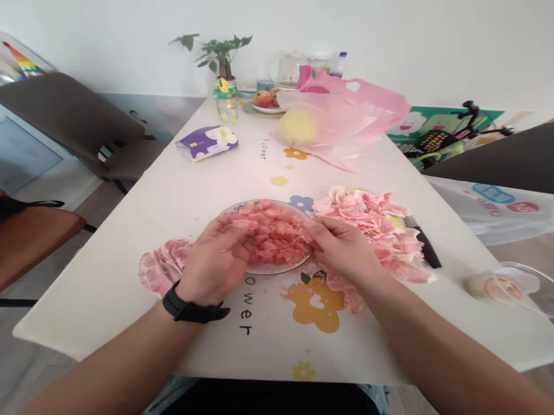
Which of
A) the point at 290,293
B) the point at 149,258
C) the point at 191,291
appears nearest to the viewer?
the point at 191,291

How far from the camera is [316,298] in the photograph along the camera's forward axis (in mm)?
299

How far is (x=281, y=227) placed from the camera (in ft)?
1.08

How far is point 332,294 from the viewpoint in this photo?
1.001ft

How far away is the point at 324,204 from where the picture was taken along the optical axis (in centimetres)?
40.4

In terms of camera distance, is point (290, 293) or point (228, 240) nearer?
point (228, 240)

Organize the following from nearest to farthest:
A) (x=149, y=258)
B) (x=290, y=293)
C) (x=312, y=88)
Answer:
(x=149, y=258) < (x=290, y=293) < (x=312, y=88)

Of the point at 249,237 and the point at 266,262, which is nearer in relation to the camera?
the point at 249,237

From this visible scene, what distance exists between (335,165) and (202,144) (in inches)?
15.79

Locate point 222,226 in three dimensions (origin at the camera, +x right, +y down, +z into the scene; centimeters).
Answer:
(-8.2, 3.7, 26.5)

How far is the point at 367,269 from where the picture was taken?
0.22 metres

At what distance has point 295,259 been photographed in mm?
314

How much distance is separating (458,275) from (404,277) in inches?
4.79

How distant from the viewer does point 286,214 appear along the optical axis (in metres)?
0.35

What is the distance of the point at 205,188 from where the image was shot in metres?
0.45

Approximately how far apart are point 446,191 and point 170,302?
0.90 m

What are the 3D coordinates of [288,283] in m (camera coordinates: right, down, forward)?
(0.018, 0.174, 0.310)

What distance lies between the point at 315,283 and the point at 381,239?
0.17 meters

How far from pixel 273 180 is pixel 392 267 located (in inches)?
14.22

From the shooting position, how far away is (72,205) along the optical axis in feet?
3.79

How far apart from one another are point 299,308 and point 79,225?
0.96m

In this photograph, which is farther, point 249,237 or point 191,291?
point 249,237

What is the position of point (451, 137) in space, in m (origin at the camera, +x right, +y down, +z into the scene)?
(1.071, -0.572, 1.190)
